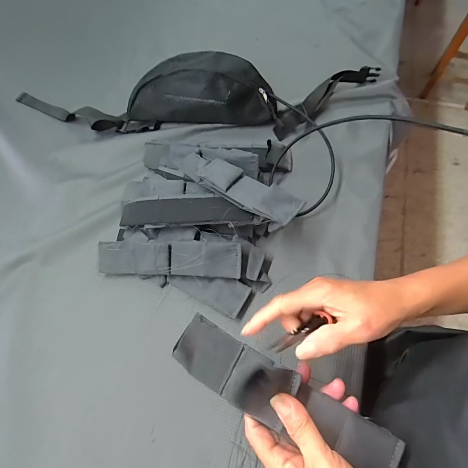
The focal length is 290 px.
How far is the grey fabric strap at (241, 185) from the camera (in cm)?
40.6
